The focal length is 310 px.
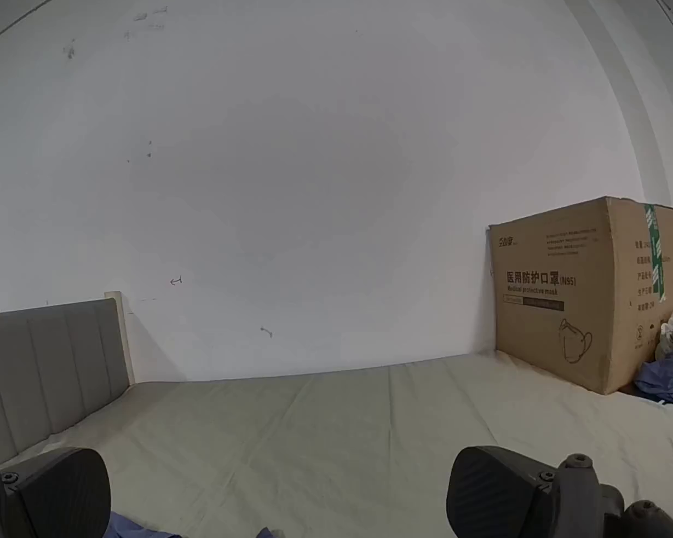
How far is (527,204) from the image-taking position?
4.046 ft

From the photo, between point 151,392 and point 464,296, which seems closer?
point 151,392

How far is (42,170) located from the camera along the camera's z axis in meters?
1.012

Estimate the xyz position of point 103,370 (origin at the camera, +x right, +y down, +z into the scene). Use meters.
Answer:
(-0.796, 0.343, 0.819)

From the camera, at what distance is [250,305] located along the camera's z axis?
3.630 ft

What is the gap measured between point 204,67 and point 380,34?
809mm

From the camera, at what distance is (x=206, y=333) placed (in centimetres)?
108.4

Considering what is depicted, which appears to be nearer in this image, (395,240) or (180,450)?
(180,450)

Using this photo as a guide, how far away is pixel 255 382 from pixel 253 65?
1.293 meters

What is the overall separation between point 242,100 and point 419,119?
0.728 metres

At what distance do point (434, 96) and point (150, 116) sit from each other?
122.4 centimetres

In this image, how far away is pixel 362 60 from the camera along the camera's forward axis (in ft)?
3.866

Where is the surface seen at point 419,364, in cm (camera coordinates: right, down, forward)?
(31.5, 34.2, 109.1)

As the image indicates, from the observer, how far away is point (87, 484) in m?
0.051

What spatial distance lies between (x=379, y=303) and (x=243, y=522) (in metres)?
0.900

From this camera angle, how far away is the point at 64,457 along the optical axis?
0.152 ft

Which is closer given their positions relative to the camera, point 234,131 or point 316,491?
point 316,491

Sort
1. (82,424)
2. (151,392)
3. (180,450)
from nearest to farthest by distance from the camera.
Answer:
(180,450)
(82,424)
(151,392)

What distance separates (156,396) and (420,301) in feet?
3.354

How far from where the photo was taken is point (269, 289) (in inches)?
43.94

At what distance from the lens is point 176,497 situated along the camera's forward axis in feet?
1.223

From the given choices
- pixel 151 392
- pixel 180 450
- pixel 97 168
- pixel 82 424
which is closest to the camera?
pixel 180 450

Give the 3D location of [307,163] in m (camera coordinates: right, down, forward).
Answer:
(-0.101, -0.404, 1.143)
